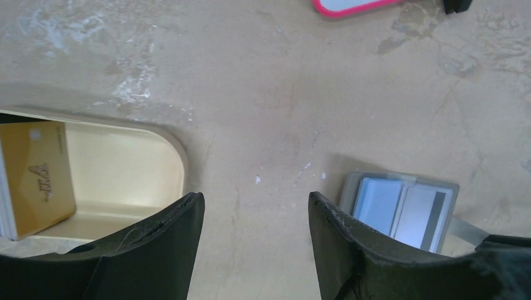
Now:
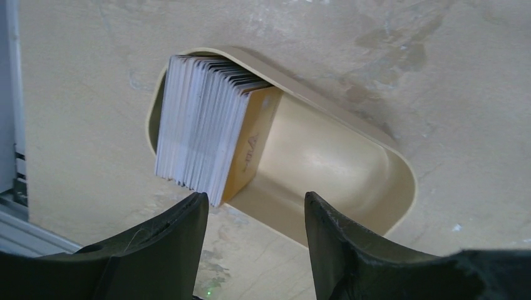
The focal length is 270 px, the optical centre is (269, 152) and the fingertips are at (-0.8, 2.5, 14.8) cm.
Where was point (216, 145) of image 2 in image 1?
out of view
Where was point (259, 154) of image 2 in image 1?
[67, 185]
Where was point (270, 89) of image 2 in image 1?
[36, 123]
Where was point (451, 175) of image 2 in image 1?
[227, 140]
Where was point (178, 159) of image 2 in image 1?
out of view
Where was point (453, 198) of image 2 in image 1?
[240, 157]
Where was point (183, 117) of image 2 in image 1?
out of view
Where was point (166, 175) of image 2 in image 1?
out of view
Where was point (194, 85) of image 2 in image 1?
out of view
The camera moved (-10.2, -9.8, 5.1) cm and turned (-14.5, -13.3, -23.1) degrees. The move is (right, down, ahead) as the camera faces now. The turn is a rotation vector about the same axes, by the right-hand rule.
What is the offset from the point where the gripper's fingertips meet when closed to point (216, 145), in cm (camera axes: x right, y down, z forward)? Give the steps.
Match in image 1: out of view, so can't triangulate
Estimated depth ≈ 16.9 cm
Right of the camera = (x − centre x) × depth / focal length = (216 − 269) × 16.9 / 270 = -3.3 cm
Down from the camera = (y − centre y) × depth / focal length = (145 − 152) × 16.9 / 270 = -0.4 cm
From the fingertips = (right, down, depth) − fingertips = (-3.3, -0.4, 16.9) − (-0.8, 2.5, 14.8) = (-2.5, -2.9, 2.1) cm
If I closed now, would that point be between the fingertips? no
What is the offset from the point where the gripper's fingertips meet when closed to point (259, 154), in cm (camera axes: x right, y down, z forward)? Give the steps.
Match in image 1: (67, 185)
Lens distortion: small
Corrected for the turn = (67, 185) rotated by (14.5, 13.3, 23.1) degrees = (161, 55)
Disparity in y = 55 − 154 = -99 px
Pixels from centre = 55 − 152 = -97 px
Depth = (focal length × move down − pixels from centre × move ahead) / disparity = (270 × (-9.8) − (-97) × 5.1) / (-99) = (-2646 − (-494.7)) / (-99) = -2151.3 / (-99) = 21.7 cm
Right of the camera = (x − centre x) × depth / focal length = (259 − 269) × 21.7 / 270 = -0.8 cm
Down from the camera = (y − centre y) × depth / focal length = (154 − 152) × 21.7 / 270 = 0.2 cm
From the fingertips = (right, down, depth) − fingertips = (-0.8, 0.2, 21.7) − (-0.8, 2.5, 14.8) = (0.0, -2.3, 6.9) cm
If I closed now, would that point be between the fingertips? no
